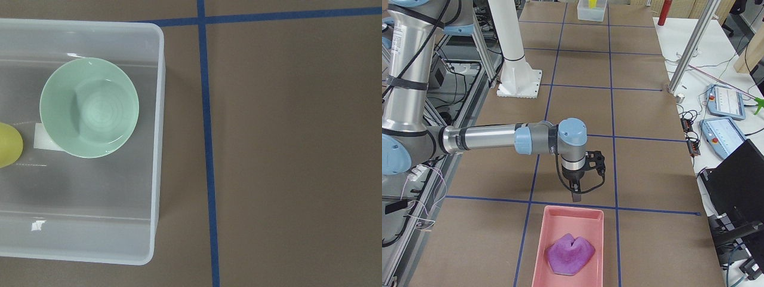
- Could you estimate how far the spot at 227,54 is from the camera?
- 37.0 cm
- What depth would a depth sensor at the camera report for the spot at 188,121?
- 37.2 cm
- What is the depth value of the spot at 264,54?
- 36.9 cm
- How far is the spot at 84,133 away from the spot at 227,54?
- 21.9 cm
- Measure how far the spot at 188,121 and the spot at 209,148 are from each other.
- 4.6 cm
